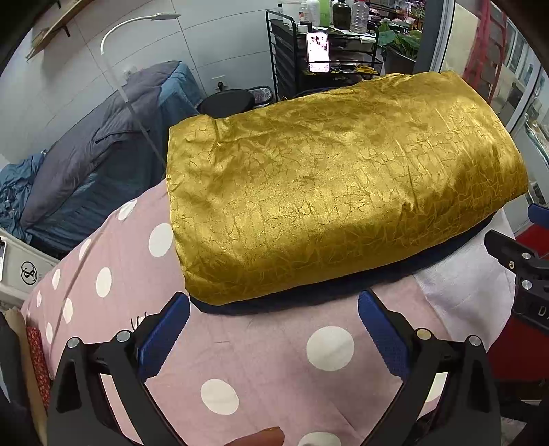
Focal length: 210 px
Between the lit phone seen at column 317, row 51 and the gold garment seen at column 343, row 182, the one that lies farther from the camera is the lit phone.
Pixel column 302, row 382 appears at a camera distance of ten inches.
The photo places the round black stool seen at column 226, row 101 at a depth of thirty-eight inches.
